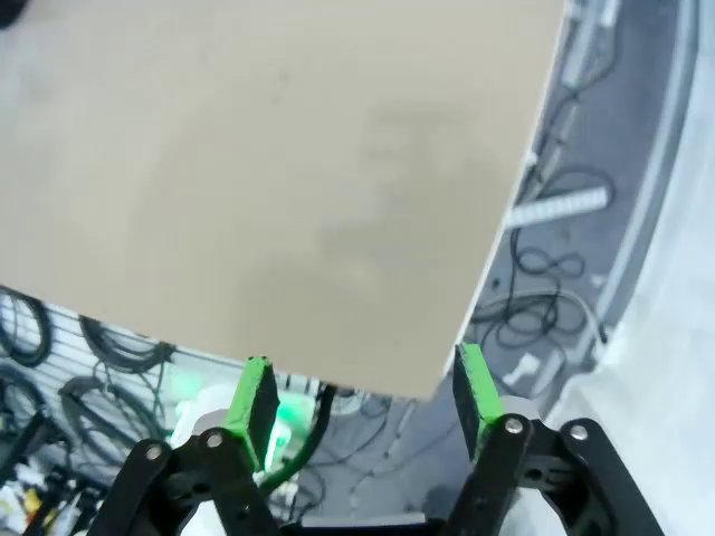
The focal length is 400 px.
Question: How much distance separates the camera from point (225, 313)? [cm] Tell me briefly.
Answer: I'd say 39 centimeters.

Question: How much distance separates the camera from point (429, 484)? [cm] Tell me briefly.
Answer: I'd say 152 centimeters.

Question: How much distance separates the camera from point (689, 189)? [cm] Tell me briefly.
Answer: I'd say 102 centimeters.

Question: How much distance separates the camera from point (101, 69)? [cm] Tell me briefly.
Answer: I'd say 30 centimeters.

